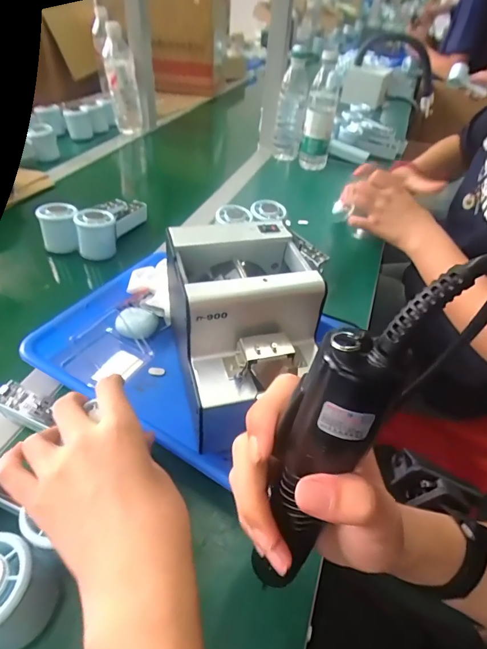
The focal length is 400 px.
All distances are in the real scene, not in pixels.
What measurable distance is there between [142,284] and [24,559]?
33.2 centimetres

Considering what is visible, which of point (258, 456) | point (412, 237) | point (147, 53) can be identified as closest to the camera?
point (258, 456)

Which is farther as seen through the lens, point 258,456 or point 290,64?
point 290,64

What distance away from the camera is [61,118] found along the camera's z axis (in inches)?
38.59

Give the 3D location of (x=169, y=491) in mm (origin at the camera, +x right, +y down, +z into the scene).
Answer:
(-47, 105, 252)

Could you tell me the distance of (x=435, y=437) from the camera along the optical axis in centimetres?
76.9

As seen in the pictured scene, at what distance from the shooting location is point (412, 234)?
567 mm

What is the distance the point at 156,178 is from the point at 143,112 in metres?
0.196

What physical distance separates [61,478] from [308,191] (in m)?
0.917

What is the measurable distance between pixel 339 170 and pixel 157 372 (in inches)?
30.58

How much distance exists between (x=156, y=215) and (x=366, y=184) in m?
0.810

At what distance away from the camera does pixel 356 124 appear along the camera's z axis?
1.043 meters

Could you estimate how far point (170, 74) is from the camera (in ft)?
4.606

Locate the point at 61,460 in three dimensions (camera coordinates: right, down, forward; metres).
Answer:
(-0.115, 0.086, 0.254)

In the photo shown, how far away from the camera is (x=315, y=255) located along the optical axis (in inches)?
23.65

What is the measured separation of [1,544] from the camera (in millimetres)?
261

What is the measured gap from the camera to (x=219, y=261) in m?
0.404

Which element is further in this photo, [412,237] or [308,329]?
[412,237]

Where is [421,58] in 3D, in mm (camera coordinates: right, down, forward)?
(839, -1253, 1881)

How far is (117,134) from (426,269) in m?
0.876

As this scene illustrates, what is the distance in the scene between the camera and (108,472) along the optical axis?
0.795 feet

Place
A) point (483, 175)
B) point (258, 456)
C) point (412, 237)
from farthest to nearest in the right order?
point (483, 175) > point (412, 237) > point (258, 456)

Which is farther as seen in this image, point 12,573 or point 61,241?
point 61,241
